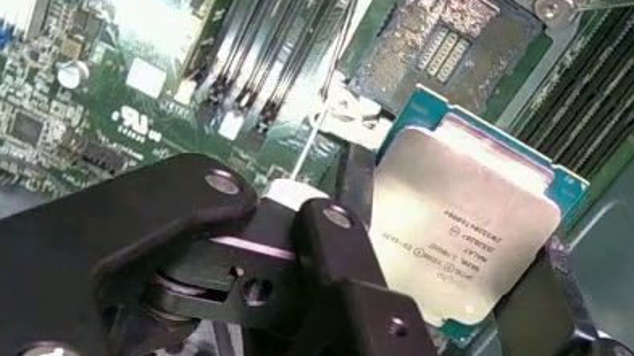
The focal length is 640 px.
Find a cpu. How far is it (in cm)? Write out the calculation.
Pixel: (467, 224)
Endpoints: (375, 170), (528, 264)
Size in pixels = √((528 - 375)² + (264 - 170)²) = 180 px
Real size ≈ 4.2 cm
Depth = focal length × real size / size in pixels = 640 × 4.2 / 180 = 14.9 cm
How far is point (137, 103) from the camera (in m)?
0.256
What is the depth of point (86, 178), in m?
0.274
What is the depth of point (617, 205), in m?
0.265
